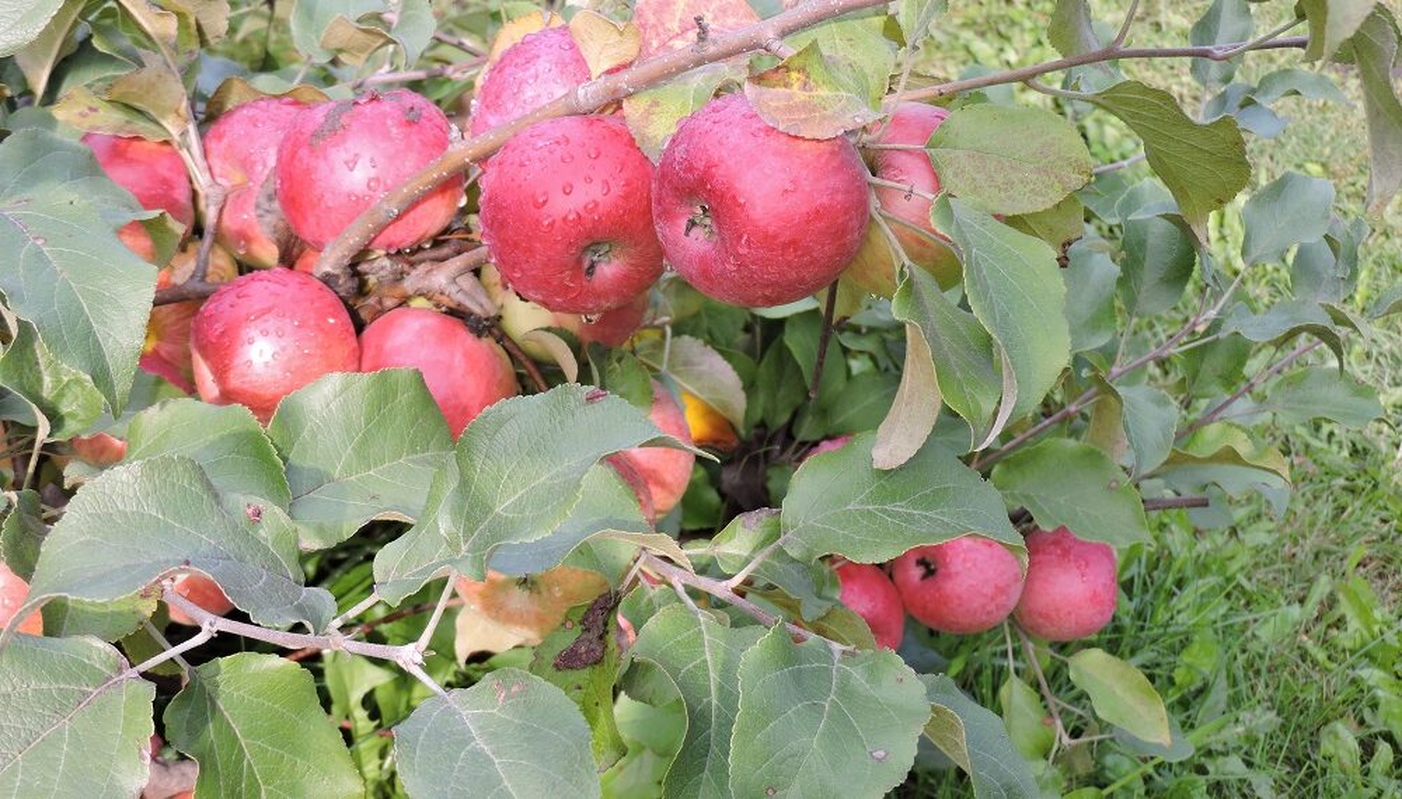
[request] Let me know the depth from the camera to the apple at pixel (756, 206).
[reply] 58.1 cm
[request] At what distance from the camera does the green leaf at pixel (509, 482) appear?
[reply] 55.5 cm
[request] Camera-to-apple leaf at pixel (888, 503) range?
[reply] 61.7 cm
